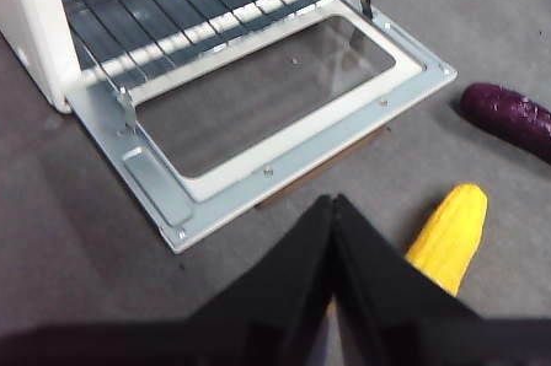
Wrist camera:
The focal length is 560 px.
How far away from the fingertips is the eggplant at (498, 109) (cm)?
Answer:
41.5cm
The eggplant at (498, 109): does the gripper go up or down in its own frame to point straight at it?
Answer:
down
